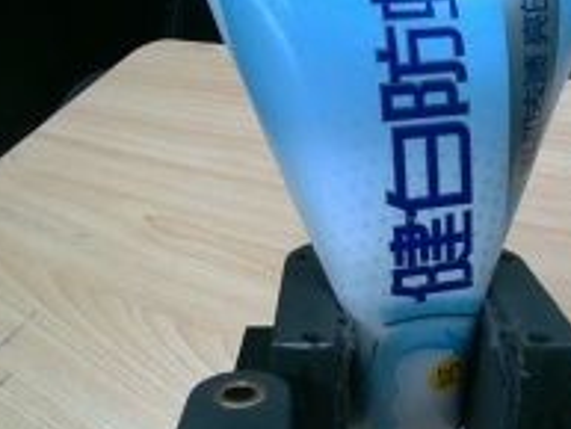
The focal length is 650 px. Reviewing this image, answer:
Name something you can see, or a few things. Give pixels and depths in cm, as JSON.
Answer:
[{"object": "toothpaste tube", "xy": [427, 149], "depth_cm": 7.1}]

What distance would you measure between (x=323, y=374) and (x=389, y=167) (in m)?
0.025

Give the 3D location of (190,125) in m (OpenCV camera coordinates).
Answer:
(-0.062, -0.059, 0.442)

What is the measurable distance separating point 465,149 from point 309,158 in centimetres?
1.8

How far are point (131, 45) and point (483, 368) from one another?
1.573 metres

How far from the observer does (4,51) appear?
1.334 metres

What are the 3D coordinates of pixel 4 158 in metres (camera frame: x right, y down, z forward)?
(-0.196, -0.039, 0.473)

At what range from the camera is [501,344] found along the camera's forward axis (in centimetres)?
7.5

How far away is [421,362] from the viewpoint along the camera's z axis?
8.2 cm

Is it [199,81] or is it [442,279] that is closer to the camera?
[442,279]

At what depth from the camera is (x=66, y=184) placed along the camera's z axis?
0.428 m

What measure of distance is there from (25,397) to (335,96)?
28.2 cm

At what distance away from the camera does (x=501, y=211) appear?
0.075 meters

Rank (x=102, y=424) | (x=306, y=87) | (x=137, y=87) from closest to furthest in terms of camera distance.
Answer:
(x=306, y=87) < (x=102, y=424) < (x=137, y=87)

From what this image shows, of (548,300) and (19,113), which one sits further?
(19,113)

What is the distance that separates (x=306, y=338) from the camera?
0.076 metres

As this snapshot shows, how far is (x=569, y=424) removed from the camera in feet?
0.232

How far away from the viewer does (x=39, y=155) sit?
1.523 ft
